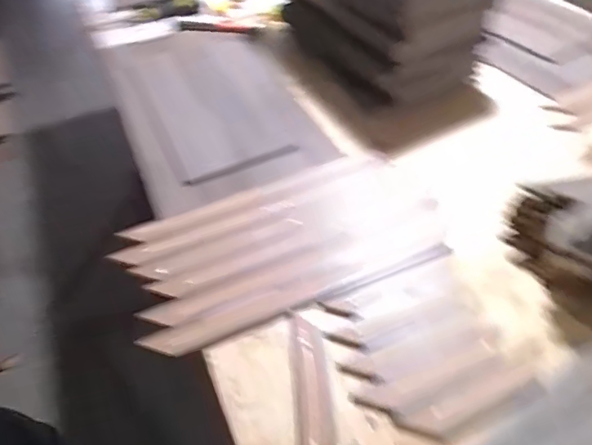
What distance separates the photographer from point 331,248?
0.764m

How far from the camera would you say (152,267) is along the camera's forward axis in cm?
76.3

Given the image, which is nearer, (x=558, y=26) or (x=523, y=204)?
(x=523, y=204)

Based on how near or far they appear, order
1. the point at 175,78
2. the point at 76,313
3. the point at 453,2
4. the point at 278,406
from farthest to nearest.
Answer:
1. the point at 76,313
2. the point at 175,78
3. the point at 453,2
4. the point at 278,406

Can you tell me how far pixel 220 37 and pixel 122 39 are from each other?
0.851ft

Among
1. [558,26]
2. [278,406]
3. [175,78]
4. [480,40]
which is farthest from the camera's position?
[175,78]

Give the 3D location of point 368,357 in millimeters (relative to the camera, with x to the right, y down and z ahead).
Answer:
(97, 179, 641)

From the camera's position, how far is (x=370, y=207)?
2.694 ft

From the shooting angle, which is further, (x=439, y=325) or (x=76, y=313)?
(x=76, y=313)

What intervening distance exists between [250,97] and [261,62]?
0.154 metres

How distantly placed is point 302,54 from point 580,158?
2.476 ft

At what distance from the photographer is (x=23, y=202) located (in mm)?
1901

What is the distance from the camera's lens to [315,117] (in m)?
1.116

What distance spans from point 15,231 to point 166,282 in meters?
1.412

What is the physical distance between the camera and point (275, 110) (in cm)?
155.0

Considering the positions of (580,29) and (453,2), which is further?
(580,29)

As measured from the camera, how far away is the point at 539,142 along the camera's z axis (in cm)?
93.5

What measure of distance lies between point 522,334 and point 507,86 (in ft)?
1.931

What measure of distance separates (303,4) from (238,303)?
2.899 ft

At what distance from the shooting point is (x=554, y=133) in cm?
94.6

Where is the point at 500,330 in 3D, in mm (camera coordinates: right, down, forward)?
(276, 145, 652)

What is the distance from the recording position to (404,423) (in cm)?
58.4

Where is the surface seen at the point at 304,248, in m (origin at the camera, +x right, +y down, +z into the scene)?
(0.013, 0.041, 0.770)
